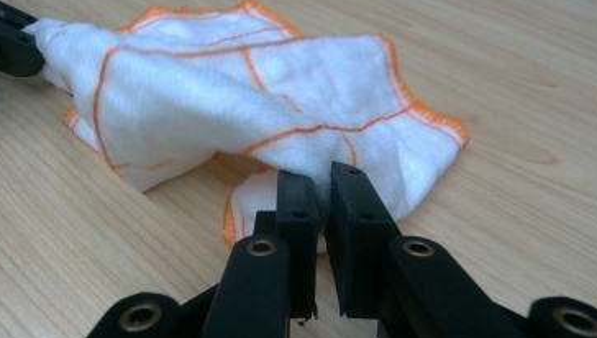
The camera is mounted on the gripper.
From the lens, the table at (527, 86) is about 224 mm away.
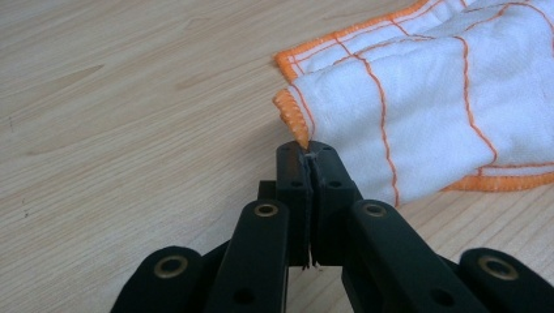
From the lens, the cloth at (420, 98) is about 118 mm away.
